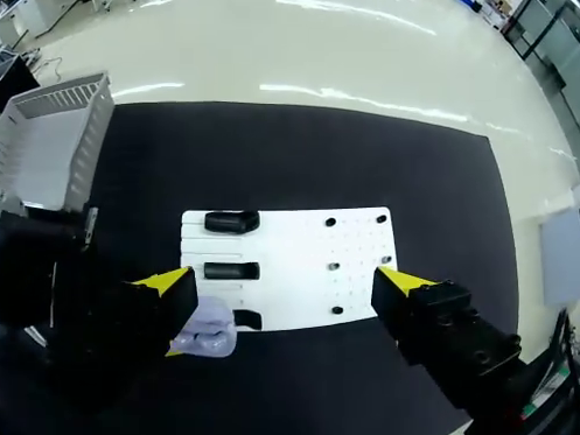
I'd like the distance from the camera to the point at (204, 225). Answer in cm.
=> 28.8
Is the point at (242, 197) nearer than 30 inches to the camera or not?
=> Yes
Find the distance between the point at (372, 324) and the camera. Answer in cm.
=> 31.4
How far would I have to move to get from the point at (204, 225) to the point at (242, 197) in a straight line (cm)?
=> 7.0
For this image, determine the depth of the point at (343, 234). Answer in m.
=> 0.335
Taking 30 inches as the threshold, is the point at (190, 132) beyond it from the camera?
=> No
